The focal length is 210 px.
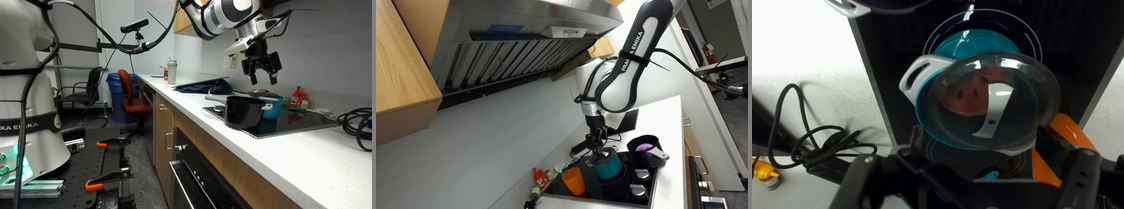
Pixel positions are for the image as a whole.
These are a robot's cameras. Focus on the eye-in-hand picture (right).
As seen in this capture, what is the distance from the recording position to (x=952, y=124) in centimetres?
20.5

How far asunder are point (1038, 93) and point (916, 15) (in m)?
0.148

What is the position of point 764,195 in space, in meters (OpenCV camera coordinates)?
(-0.459, 0.240, 0.563)

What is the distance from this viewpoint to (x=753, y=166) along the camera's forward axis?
1.656ft

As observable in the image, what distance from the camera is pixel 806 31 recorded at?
0.877 feet

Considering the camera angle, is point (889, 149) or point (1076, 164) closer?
point (1076, 164)

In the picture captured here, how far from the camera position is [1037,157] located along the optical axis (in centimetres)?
26.0

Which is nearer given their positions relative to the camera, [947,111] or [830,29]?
[947,111]

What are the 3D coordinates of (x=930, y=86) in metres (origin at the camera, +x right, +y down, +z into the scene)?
(-0.007, -0.016, 0.186)

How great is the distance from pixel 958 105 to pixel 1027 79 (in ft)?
0.196

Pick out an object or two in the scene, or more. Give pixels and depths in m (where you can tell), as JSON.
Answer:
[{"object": "coiled black cable", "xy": [830, 142]}, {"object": "lid", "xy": [1022, 115], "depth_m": 0.191}, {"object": "blue pot", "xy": [976, 44], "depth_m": 0.196}, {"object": "pale grey strap handle", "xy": [996, 110], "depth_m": 0.175}]

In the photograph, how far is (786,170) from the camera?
1.828 feet

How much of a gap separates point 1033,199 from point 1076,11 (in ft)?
0.653

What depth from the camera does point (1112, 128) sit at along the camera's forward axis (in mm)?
303

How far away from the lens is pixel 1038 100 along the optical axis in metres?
0.180

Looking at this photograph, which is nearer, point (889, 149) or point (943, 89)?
point (943, 89)

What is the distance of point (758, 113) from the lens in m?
0.374

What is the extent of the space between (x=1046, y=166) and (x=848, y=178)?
237 mm
